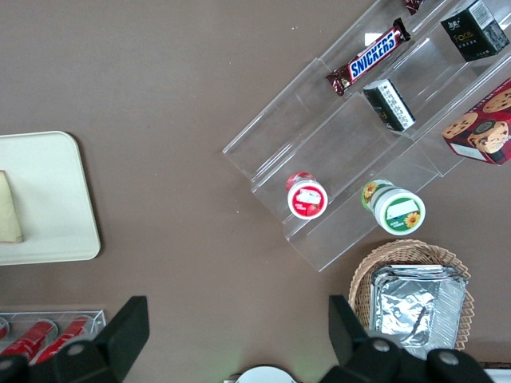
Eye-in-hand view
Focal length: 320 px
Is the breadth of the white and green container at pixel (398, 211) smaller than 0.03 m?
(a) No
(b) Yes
(a) No

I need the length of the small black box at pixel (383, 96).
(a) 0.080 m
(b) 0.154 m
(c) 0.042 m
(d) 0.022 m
(a) 0.080 m

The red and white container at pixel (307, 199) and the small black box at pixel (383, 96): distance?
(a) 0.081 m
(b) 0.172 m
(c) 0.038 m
(b) 0.172 m

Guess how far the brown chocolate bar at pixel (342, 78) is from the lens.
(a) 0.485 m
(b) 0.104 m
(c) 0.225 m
(a) 0.485 m

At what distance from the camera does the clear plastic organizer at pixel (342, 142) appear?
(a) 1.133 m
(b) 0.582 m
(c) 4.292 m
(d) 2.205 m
(b) 0.582 m

